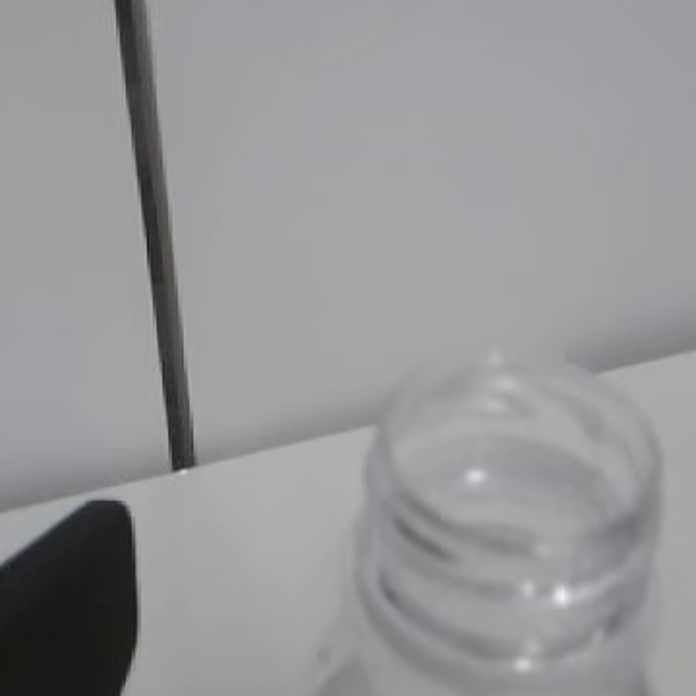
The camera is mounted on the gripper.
Question: Estimate the straight-line distance from the gripper tips to the bottle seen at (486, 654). In cm, please. Use a full sentence.
Answer: From the fingertips, the distance to the bottle comes to 19 centimeters.

